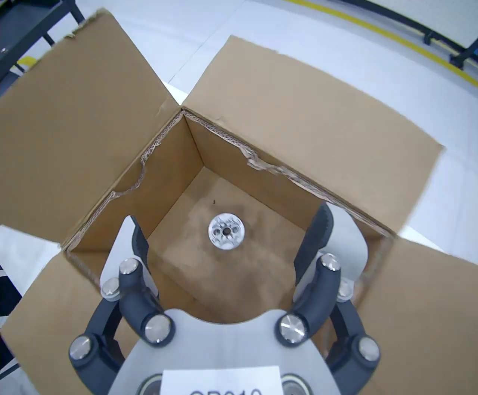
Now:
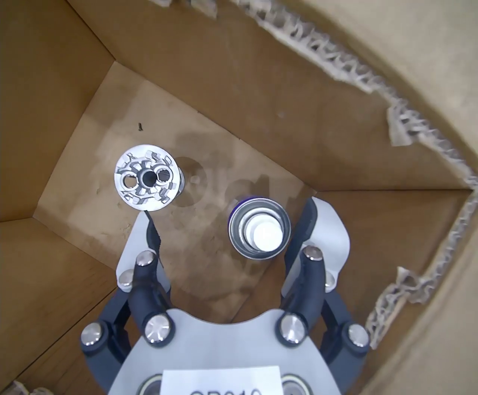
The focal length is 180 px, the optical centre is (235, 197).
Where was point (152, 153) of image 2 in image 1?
[231, 218]
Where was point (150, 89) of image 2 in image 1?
[222, 181]
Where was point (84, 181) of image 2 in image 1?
[178, 231]
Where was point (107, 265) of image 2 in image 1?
[182, 290]
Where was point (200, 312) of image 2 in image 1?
hidden
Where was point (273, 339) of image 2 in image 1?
on the gripper
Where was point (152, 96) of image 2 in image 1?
[223, 185]
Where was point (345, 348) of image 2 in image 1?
on the gripper
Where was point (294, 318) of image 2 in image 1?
on the gripper
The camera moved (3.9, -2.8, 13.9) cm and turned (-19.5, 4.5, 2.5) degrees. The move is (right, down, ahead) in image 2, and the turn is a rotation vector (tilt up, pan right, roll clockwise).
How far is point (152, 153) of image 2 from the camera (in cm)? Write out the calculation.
In image 1: (231, 218)
Lens distortion: small
Corrected for the turn = (231, 218) rotated by (19.5, -4.5, -2.5) degrees = (216, 156)
Disparity in x = 216 - 152 = 64 px
Pixels from centre = 216 - 235 = -19 px
Depth = (focal length * move right - pixels from centre * move ahead) / disparity = (180 * 3.9 - (-19) * 13.9) / 64 = (702 - (-264.1)) / 64 = 966.1 / 64 = 15.1 cm
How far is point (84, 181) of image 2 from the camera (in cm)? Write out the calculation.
In image 1: (178, 231)
Lens distortion: too large to triangulate
Depth by eye ≈ 20.5 cm
